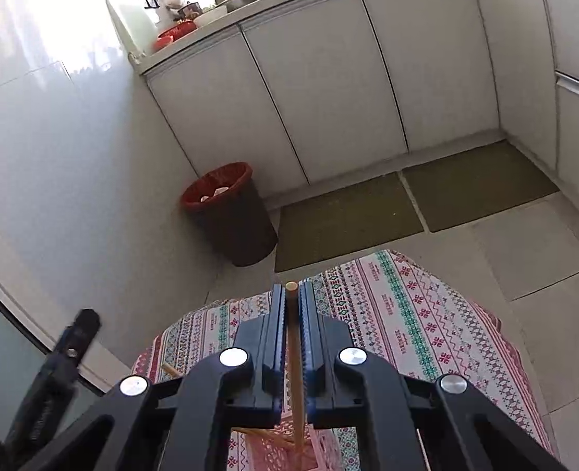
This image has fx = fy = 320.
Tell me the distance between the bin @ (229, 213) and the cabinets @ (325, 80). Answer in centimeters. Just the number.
53.2
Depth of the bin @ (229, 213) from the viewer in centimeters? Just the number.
98.5
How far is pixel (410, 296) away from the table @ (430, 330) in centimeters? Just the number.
7.2
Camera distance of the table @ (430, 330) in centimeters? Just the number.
40.8
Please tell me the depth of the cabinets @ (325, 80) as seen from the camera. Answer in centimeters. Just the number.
96.1
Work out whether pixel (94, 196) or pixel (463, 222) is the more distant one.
pixel (463, 222)
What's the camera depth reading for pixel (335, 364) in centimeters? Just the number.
7.9
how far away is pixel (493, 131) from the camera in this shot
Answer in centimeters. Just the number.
101.4
